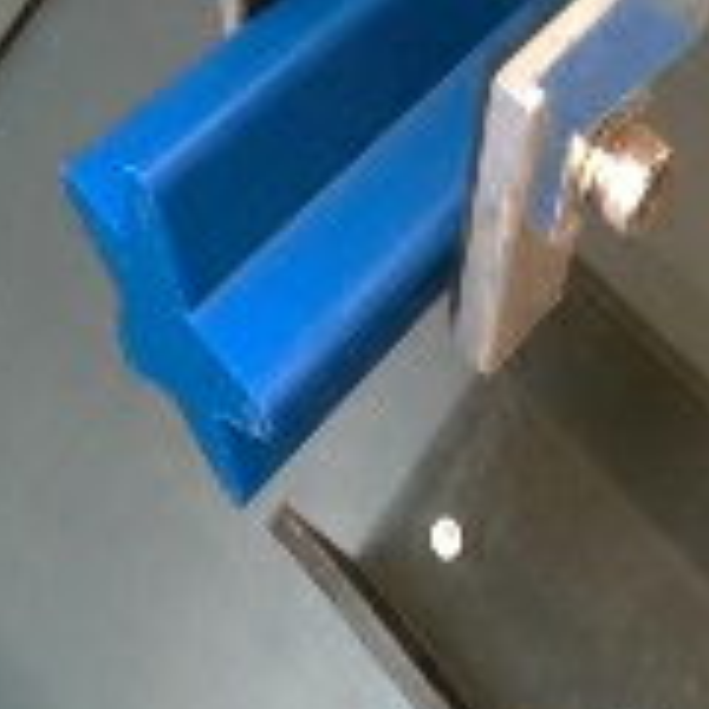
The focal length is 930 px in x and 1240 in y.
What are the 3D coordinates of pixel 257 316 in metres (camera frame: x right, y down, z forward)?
(-0.013, -0.004, 0.123)

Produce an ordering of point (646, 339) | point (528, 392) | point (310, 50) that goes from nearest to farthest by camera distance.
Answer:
point (310, 50) → point (646, 339) → point (528, 392)

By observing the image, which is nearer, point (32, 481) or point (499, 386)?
point (499, 386)

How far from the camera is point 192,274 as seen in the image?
4.86 inches

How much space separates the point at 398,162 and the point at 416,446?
0.19 m

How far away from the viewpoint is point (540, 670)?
287mm

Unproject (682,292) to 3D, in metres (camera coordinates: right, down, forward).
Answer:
(0.109, -0.015, 0.311)

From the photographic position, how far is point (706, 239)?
0.31 meters

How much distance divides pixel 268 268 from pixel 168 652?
0.748ft

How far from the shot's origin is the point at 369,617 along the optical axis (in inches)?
9.93

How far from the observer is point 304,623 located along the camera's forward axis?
0.32 m

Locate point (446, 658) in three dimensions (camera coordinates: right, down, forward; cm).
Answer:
(2.9, 7.3, 29.6)

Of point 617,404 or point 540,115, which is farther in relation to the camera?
point 617,404

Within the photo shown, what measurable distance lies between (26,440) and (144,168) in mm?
279

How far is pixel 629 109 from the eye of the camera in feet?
0.37

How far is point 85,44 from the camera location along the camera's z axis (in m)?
0.41

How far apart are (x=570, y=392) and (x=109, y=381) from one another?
0.590 feet

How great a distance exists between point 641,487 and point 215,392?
0.20 meters

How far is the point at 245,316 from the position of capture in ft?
0.41

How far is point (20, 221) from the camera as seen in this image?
398mm

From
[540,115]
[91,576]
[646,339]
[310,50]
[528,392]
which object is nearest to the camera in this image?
[540,115]

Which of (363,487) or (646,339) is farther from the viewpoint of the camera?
(363,487)
